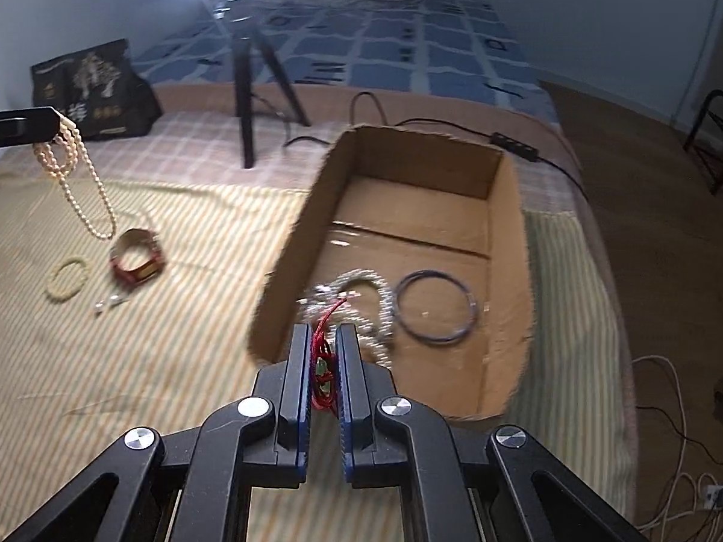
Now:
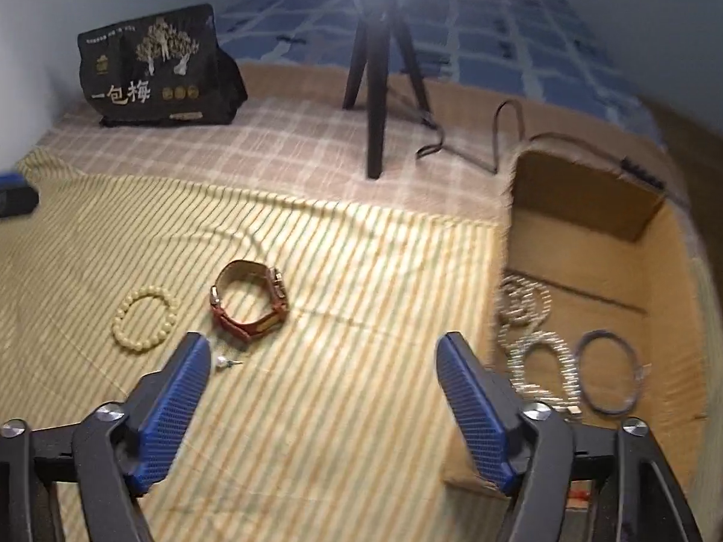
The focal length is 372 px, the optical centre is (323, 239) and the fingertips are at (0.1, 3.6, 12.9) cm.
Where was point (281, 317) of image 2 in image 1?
[158, 267]
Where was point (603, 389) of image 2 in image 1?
[428, 320]
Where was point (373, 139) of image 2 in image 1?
[245, 136]
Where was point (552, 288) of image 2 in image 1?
[385, 238]
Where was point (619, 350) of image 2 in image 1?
[452, 289]
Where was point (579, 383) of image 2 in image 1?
[395, 311]
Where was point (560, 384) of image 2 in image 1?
[376, 313]
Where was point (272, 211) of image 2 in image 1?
[164, 195]
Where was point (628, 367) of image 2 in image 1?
[462, 303]
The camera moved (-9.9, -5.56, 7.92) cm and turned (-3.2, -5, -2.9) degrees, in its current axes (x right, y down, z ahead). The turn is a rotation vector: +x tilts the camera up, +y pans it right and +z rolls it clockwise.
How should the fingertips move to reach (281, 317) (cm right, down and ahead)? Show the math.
Same point in image 1: (158, 267)
Lens distortion: too large to triangulate
Estimated depth: about 26.0 cm
Right of the camera: about -3.0 cm
Down from the camera: about 5.6 cm
From the fingertips = (right, down, depth) - fingertips = (-3.0, 5.6, 26.0) - (0.1, 3.6, 12.9) = (-3.1, 2.0, 13.1) cm
Is that point where the fingertips would close? no
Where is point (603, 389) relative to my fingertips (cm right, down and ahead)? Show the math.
Same point in image 1: (428, 320)
Lens distortion: too large to triangulate
Estimated depth: about 19.6 cm
Right of the camera: about 20.4 cm
Down from the camera: about 10.9 cm
From the fingertips = (right, down, depth) - fingertips = (20.4, 10.9, 19.6) - (0.1, 3.6, 12.9) = (20.3, 7.3, 6.7) cm
Is that point where the fingertips would close? no
